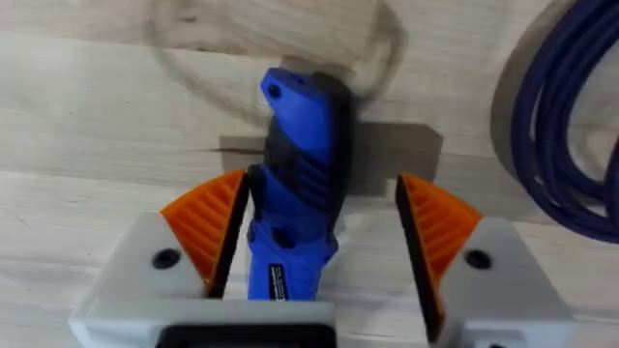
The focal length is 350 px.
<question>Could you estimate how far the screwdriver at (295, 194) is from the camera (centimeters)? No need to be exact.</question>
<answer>About 19 cm.</answer>
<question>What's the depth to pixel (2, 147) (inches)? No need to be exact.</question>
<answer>I'd say 9 in.</answer>
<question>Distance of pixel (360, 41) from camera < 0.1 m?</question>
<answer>No.</answer>
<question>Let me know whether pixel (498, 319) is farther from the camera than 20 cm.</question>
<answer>No.</answer>
